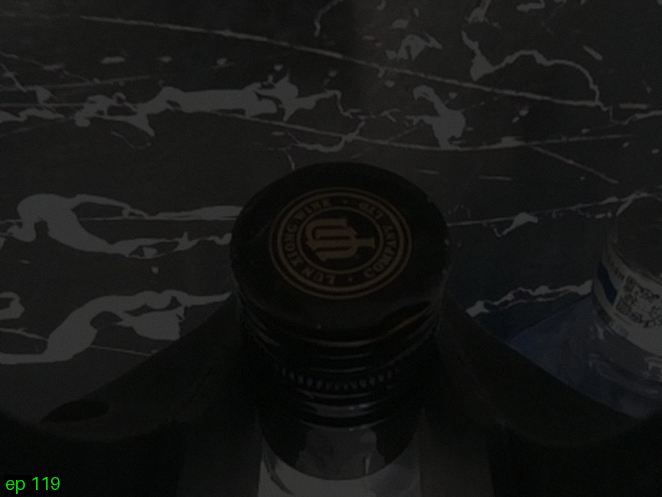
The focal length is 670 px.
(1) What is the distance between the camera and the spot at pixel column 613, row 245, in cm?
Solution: 15.5 cm
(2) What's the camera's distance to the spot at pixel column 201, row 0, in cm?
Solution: 15.1 cm
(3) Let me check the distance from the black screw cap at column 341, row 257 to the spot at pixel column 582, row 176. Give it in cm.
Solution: 14.2 cm
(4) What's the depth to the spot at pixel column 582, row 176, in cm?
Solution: 20.3 cm
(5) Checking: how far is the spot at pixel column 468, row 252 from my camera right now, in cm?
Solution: 21.6 cm
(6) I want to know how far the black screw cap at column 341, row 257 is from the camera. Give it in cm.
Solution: 8.5 cm
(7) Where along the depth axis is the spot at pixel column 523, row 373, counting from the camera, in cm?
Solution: 9.0 cm
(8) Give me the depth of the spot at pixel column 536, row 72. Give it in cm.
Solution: 17.6 cm
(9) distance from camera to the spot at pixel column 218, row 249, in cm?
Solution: 20.0 cm
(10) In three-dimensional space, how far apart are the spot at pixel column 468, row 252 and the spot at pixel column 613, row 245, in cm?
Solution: 6.5 cm
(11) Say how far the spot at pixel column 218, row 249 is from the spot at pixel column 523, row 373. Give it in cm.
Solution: 12.6 cm
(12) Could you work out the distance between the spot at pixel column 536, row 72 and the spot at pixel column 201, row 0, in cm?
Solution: 9.0 cm
